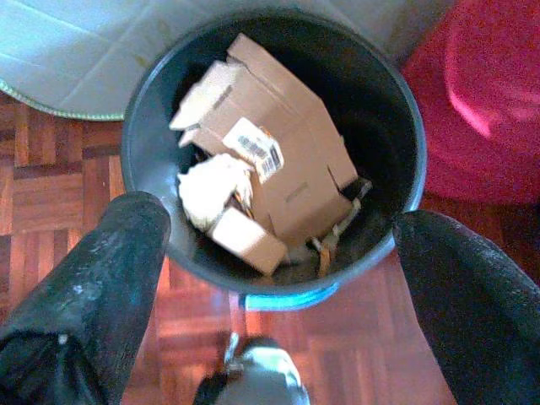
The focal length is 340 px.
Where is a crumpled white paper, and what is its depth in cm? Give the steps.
Location: (207, 189)
Endpoints: (184, 208), (249, 165)
Apparent size = √((249 − 184)² + (208 − 165)²) = 78 px
Physical size ≈ 10.6 cm
Depth = focal length × physical size ÷ apparent size = 340 × 10.6 ÷ 78 = 46.2 cm
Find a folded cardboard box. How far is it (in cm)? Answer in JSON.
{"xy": [282, 164], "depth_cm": 44.6}
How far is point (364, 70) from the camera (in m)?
0.357
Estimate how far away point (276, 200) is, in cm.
45.2
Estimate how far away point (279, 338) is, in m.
0.564
